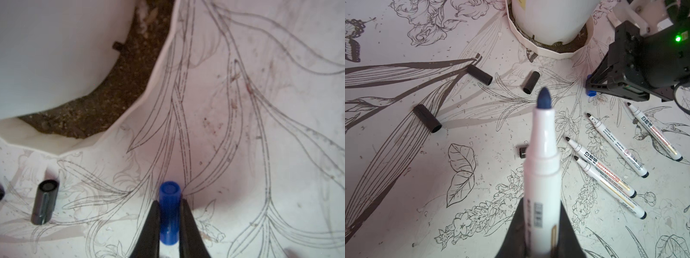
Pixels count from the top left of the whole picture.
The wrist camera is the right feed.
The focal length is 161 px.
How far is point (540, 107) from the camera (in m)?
0.054
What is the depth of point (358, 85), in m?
0.192
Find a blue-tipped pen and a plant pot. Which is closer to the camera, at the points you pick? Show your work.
Blue-tipped pen: at (542, 155), depth ≈ 5.5 cm
Plant pot: at (558, 6), depth ≈ 21.2 cm
Compare the depths: 5.5 < 21.2
Closer to the camera: blue-tipped pen
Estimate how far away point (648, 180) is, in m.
0.260
